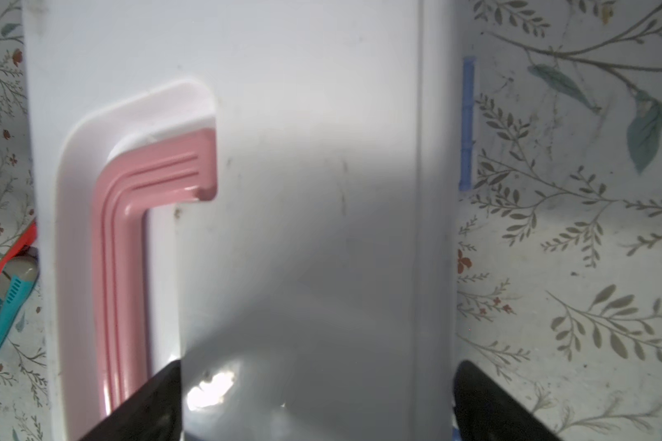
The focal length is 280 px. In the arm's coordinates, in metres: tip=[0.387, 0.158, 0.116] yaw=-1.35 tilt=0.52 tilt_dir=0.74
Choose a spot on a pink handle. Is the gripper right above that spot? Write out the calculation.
Pink handle: pixel (164, 172)
Going straight down, the gripper lands at: (318, 377)
Gap right in the picture ~ -0.044 m
Gap up in the picture ~ 0.065 m
Picture right, in the arm's axes = (cos(yaw), sin(yaw)) = (cos(-1.35), sin(-1.35)) = (0.219, -0.976)
Picture up, in the arm's axes = (-sin(yaw), cos(yaw)) = (0.976, 0.219)
Move = gap right * picture right + gap up * picture up = -0.044 * (0.219, -0.976) + 0.065 * (0.976, 0.219) = (0.054, 0.057) m
Target = tip + move = (0.387, 0.158) + (0.054, 0.057) = (0.441, 0.215) m
Distance to move = sqrt(0.054**2 + 0.057**2) = 0.079 m
Lined up (within 0.02 m)? 0.079 >= 0.02, so no
